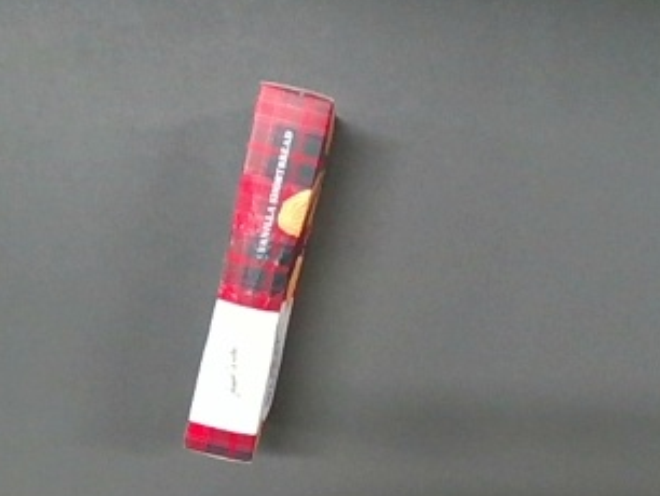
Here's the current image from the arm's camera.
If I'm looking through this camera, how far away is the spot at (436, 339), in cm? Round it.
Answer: 55 cm
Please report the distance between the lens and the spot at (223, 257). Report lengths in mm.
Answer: 579 mm
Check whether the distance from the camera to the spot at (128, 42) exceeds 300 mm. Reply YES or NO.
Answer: YES
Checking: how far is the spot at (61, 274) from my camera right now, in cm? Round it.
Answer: 55 cm
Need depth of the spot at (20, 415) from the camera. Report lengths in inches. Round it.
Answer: 22 in
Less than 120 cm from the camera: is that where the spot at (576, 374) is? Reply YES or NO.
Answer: YES
